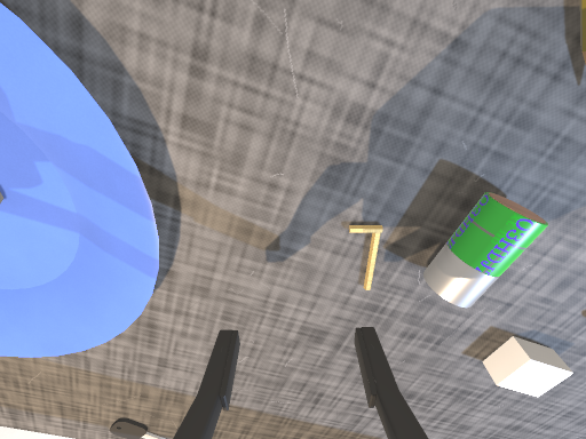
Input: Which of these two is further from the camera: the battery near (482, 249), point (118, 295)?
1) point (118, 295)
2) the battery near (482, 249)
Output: 1)
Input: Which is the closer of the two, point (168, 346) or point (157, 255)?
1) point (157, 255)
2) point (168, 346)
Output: 1)
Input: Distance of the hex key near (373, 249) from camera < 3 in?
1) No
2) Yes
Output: 1)
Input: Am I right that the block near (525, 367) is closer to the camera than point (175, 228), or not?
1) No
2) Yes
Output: 1)
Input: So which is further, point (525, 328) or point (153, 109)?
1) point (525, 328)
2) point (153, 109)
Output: 1)
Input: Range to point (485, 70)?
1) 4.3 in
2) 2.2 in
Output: 1)
